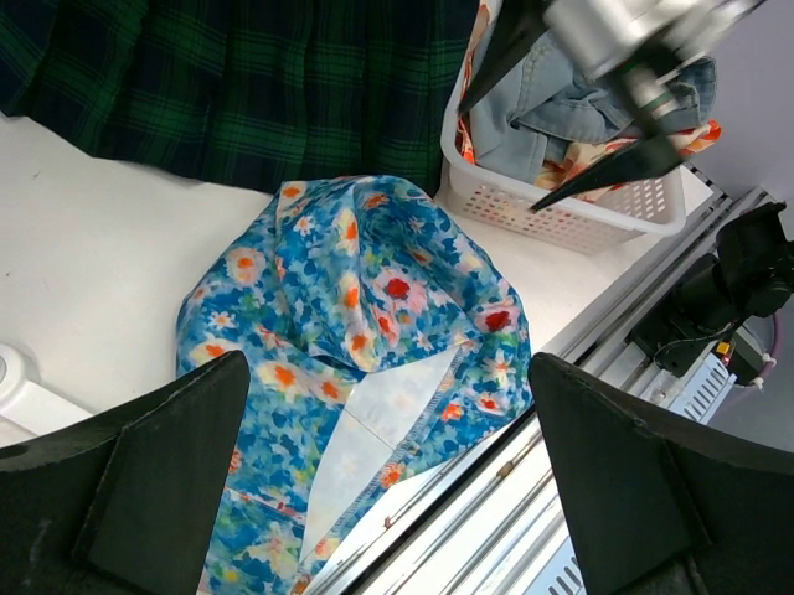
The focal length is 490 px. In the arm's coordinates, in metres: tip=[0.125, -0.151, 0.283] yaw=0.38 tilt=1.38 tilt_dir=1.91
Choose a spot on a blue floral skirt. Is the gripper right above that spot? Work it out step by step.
Blue floral skirt: pixel (360, 285)
Going straight down, the gripper lands at: (316, 486)
Offset right in the picture ≈ 0.019 m
Offset up in the picture ≈ 0.156 m
Picture right, in the arm's axes = (cos(yaw), sin(yaw)) = (cos(0.38), sin(0.38)) = (0.929, 0.371)
Picture up, in the arm's axes = (-sin(yaw), cos(yaw)) = (-0.371, 0.929)
Move = offset right · picture right + offset up · picture up = 0.019 · (0.929, 0.371) + 0.156 · (-0.371, 0.929) = (-0.040, 0.152) m
Goal = tip + move = (0.125, -0.151) + (-0.040, 0.152) = (0.085, 0.001) m
Distance to move = √((-0.040)² + 0.152²) = 0.157 m
Lined up (within 0.02 m)? 0.157 ≥ 0.02, so no
